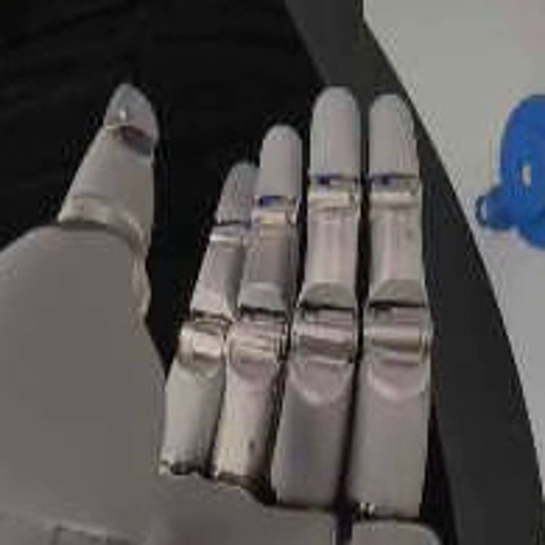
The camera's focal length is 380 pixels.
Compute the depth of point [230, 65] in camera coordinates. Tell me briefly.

Its depth is about 98.9 centimetres.

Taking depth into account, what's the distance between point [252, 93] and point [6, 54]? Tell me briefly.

approx 102.4 centimetres

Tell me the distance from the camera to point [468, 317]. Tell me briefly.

About 30.0 centimetres.

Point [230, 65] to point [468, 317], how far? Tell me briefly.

About 87.7 centimetres apart.

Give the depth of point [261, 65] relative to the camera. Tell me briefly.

Its depth is about 98.2 centimetres.

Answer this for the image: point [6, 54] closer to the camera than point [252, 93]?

no

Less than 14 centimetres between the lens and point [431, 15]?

no

